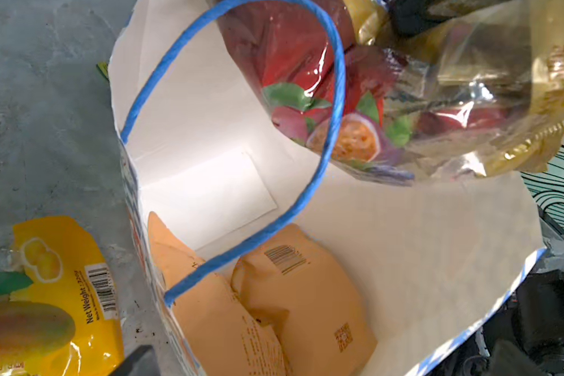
Operator: Which vertical edge of the frame is the closest one to the paper bag at (435, 246), right or left?
Robot: right
Operator: Turned upside down by a half turn, would the image show the paper bag at (435, 246) in its left half?
Robot: yes
